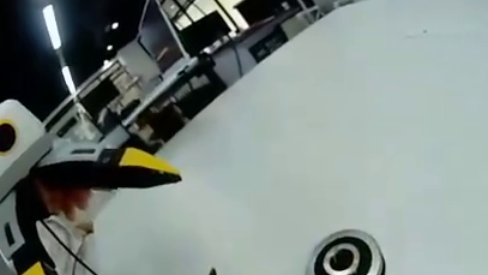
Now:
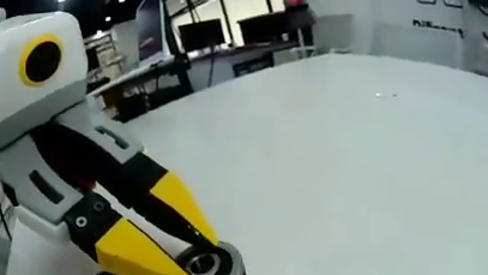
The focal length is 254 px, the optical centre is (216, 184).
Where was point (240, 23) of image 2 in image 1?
[237, 7]
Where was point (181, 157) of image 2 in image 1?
[253, 153]
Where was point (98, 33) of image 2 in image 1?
[106, 63]
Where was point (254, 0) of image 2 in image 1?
out of view
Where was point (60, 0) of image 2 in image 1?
[56, 47]
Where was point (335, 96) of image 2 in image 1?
[369, 48]
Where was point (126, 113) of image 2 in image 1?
[161, 128]
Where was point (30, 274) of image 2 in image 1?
out of view
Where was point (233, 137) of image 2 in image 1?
[295, 117]
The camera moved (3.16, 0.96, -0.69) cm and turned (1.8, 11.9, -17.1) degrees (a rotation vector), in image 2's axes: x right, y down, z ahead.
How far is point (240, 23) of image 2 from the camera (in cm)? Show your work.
Same point in image 1: (237, 7)
Lens distortion: too large to triangulate
Depth ≈ 287.5 cm
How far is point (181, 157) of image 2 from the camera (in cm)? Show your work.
Same point in image 1: (253, 153)
Lens distortion: small
With the camera's turn undone = (253, 153) rotated by (-1.8, -11.9, 17.1) degrees = (207, 166)
Parallax in x = 207 - 181 = 26 px
Pixels from centre = 207 - 216 = -9 px
Depth = (focal length * move right - pixels from centre * move ahead) / parallax = (254 * 3.16 - (-9) * (-0.69)) / 26 = (802.64 - 6.21) / 26 = 796.43 / 26 = 30.6 cm
